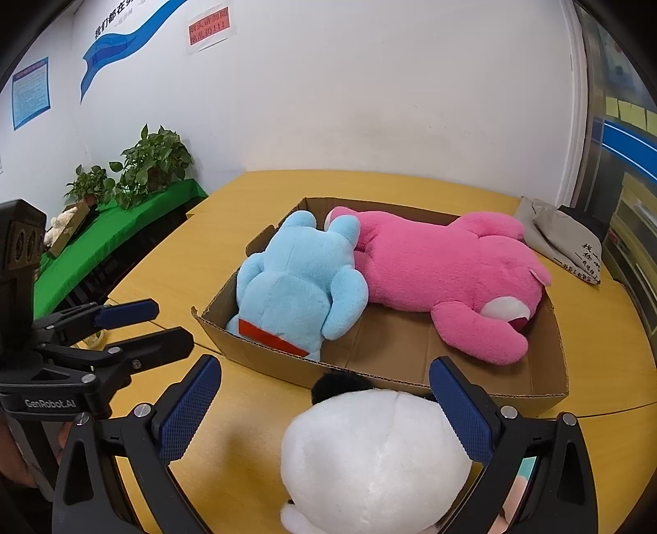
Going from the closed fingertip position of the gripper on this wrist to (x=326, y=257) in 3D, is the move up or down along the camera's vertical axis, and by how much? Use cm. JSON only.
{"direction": "up", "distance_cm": 6.7}

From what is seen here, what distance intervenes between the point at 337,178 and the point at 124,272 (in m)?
1.150

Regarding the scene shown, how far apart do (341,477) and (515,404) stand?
0.193 meters

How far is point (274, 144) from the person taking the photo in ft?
2.948

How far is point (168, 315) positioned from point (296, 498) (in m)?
0.398

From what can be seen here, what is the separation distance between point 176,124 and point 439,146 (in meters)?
1.204

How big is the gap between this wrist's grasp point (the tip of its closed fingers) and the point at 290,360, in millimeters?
130

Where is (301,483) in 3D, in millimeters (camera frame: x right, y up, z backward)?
(-17, -151, -147)

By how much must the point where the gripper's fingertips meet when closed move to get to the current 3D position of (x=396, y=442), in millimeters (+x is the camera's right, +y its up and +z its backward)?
(48, -72, -14)

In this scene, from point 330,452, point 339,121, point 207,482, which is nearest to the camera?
point 330,452

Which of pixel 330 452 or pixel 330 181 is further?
pixel 330 181

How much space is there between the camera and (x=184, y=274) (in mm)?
498

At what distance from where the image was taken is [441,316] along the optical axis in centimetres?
29.8

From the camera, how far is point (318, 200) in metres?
0.501

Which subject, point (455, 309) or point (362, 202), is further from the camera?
point (362, 202)

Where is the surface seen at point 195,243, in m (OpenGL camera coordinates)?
(-0.335, 0.102, -0.588)

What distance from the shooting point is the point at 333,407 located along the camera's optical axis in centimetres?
19.0

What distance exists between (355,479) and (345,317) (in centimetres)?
17.1

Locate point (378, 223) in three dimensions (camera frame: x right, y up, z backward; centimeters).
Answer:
(8.4, 9.4, -38.2)

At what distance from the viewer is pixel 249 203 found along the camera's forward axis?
2.413 ft

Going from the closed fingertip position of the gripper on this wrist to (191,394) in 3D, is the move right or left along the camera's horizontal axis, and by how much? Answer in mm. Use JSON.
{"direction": "left", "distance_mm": 52}

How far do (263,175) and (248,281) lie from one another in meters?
0.763

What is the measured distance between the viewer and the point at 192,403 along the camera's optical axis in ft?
0.262

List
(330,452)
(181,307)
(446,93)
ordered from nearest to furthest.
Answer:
(330,452) → (181,307) → (446,93)

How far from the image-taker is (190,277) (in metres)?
0.486

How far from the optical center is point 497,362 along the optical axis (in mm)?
244
